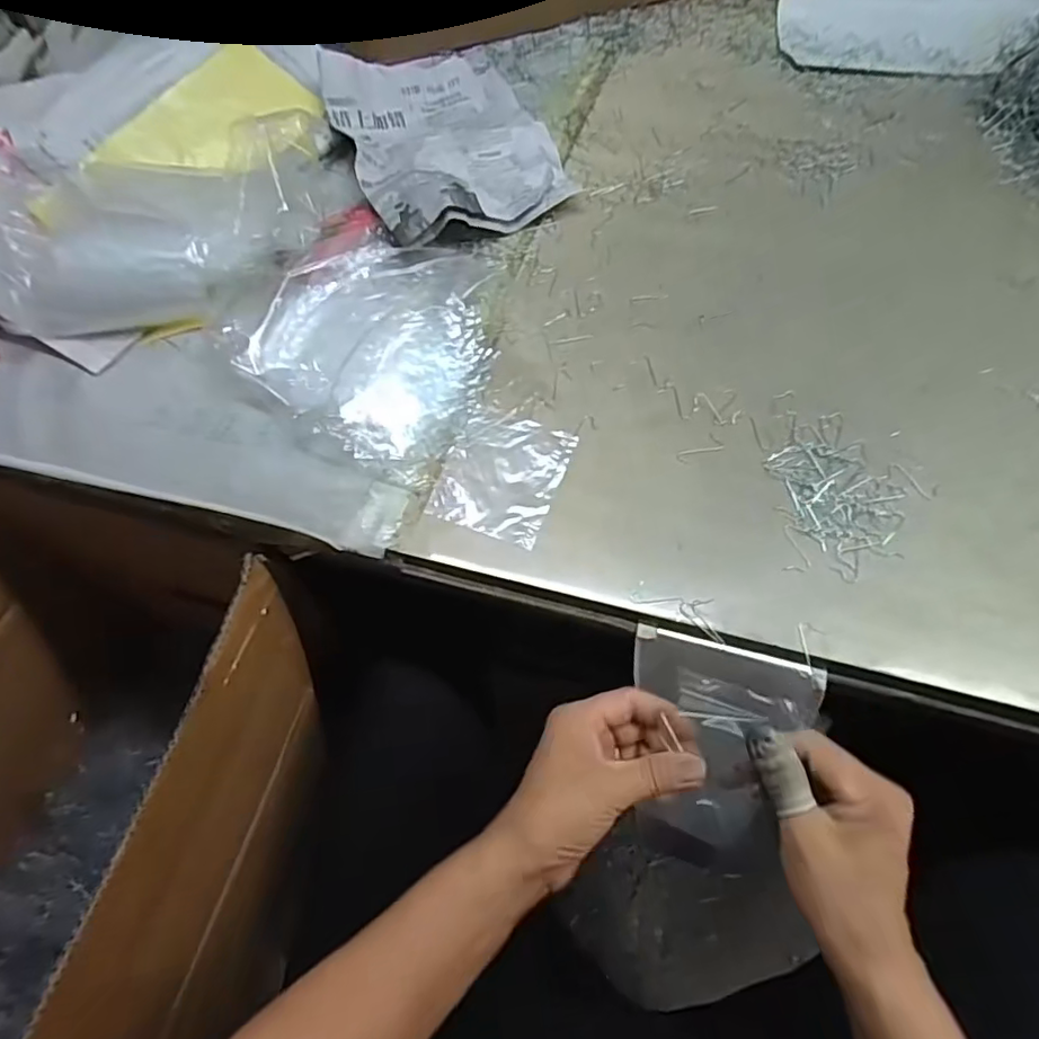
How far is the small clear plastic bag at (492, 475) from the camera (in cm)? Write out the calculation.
Endpoints: (528, 419), (484, 536)
Real size: about 9.1 cm
Size in the image = sqrt((528 - 484)^2 + (536 - 419)^2) = 125 px
Focal length: about 650 px
Distance = focal length * real size / size in the image = 650 * 9.1 / 125 = 47.3 cm
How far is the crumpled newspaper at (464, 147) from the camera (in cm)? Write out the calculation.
Endpoints: (321, 49), (575, 192)
Real size: about 29.3 cm
Size in the image = sqrt((575 - 321)^2 + (192 - 49)^2) = 291 px
Distance = focal length * real size / size in the image = 650 * 29.3 / 291 = 65.4 cm
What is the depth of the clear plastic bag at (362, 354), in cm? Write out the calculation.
Endpoints: (224, 338), (485, 338)
Real size: about 21.5 cm
Size in the image = 485 - 224 = 261 px
Distance = focal length * real size / size in the image = 650 * 21.5 / 261 = 53.5 cm
